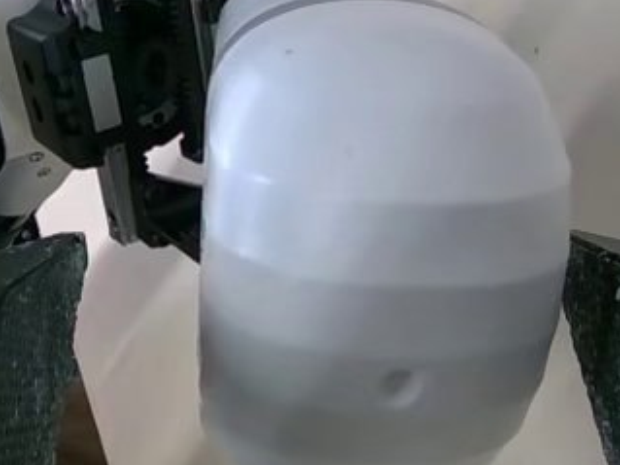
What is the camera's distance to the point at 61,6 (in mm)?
176

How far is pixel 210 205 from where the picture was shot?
90 mm

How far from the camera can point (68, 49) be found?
0.170 meters

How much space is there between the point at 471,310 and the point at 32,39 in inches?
5.14

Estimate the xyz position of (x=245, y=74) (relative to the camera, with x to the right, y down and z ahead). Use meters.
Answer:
(-0.008, -0.019, 0.090)

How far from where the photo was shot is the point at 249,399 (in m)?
0.090

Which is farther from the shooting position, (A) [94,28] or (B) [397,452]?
(A) [94,28]

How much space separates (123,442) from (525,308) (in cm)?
30.2

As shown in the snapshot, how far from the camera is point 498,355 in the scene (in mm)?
87

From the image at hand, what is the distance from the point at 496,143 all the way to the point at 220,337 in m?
0.039

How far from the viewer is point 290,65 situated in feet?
0.292

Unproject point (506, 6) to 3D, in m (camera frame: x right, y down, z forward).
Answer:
(0.065, -0.075, 0.255)

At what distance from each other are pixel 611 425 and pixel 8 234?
10.28 inches

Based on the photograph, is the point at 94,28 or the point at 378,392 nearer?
the point at 378,392

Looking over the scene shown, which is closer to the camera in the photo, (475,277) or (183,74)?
(475,277)

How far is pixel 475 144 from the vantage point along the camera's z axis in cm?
8.4

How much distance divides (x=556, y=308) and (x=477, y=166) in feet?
0.069

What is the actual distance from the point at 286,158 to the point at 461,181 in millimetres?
19

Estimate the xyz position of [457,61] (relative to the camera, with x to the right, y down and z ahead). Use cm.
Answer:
(1.7, -2.0, 9.0)

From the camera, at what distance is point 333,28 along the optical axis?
0.308 feet

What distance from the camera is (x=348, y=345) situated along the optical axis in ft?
0.272
